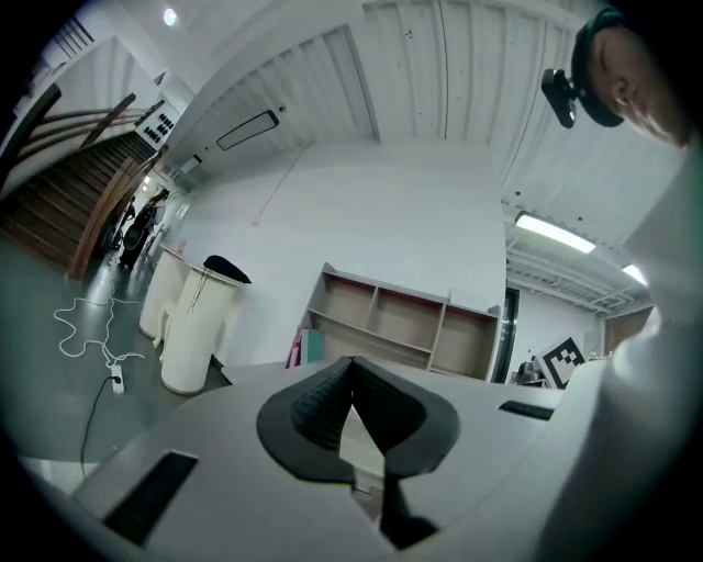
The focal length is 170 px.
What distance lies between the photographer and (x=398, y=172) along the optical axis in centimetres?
116.0

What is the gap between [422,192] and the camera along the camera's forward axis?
1.03 meters

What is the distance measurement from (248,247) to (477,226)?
1.76 m

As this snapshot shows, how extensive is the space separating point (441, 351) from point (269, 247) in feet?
4.48

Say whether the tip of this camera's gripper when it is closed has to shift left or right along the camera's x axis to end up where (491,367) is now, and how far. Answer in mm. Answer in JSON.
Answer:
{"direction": "right", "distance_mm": 571}

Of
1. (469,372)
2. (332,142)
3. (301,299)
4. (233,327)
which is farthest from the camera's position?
(332,142)

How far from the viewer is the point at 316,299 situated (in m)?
0.89

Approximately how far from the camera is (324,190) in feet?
4.32

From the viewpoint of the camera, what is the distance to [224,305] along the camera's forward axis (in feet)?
2.73

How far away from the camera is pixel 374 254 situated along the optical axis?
0.98m

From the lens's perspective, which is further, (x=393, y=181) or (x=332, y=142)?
(x=332, y=142)

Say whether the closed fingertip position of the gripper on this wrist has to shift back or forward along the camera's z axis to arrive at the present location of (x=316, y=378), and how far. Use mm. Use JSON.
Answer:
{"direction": "back", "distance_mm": 30}

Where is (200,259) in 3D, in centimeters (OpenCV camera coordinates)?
(-181.6, -21.9, 163.0)

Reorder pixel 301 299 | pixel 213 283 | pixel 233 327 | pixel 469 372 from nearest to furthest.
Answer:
1. pixel 469 372
2. pixel 213 283
3. pixel 301 299
4. pixel 233 327

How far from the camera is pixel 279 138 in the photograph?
1.78 meters

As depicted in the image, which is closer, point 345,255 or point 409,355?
point 409,355

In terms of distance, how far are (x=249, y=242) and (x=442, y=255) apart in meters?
1.54

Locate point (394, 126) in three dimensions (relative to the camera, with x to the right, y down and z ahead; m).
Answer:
(0.435, -1.426, 1.217)

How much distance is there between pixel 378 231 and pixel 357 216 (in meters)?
0.20

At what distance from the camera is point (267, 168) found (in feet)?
6.16

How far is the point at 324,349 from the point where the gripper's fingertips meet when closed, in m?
0.83

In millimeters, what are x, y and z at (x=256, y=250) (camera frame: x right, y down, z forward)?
(-792, -229, 1311)

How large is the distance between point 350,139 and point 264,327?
6.729 ft

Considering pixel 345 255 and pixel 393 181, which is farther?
pixel 393 181

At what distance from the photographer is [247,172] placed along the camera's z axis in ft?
6.79

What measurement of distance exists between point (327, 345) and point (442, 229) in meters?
0.94

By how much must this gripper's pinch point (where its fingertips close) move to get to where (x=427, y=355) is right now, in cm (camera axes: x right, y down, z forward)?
(34.7, 29.7, 55.5)
